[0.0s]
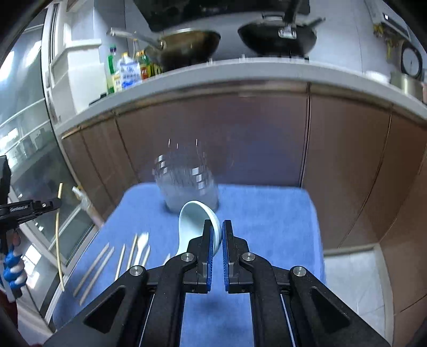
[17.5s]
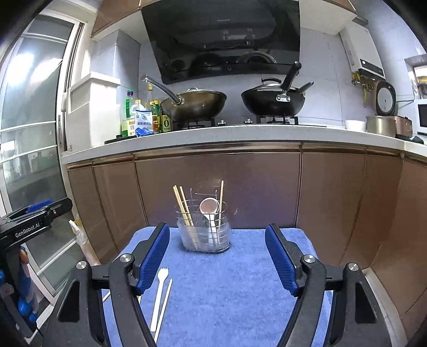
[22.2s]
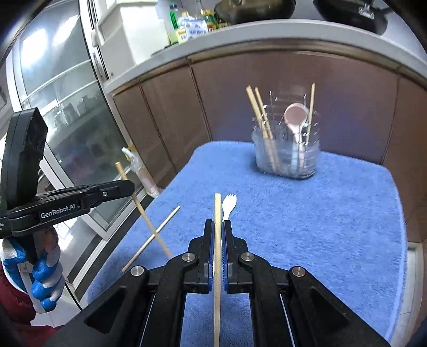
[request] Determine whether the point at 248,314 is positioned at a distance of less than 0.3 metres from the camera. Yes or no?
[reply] yes
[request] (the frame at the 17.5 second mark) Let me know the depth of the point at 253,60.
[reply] 0.773 metres
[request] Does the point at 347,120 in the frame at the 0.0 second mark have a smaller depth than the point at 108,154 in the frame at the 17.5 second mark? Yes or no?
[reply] yes
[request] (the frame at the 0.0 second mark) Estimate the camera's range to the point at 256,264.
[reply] 0.073 metres
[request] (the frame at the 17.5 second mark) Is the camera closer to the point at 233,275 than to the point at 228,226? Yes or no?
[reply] yes
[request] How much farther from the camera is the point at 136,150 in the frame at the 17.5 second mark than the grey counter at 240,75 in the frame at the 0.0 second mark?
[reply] 0.222 metres
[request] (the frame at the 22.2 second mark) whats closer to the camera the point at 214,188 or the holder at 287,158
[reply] the holder at 287,158
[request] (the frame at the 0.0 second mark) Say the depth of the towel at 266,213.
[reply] 0.374 metres
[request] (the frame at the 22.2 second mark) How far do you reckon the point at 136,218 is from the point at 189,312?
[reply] 0.969 metres
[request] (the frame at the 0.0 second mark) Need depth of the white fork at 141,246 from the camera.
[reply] 0.340 metres
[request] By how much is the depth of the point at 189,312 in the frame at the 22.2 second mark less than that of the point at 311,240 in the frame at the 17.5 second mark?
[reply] 0.348 metres
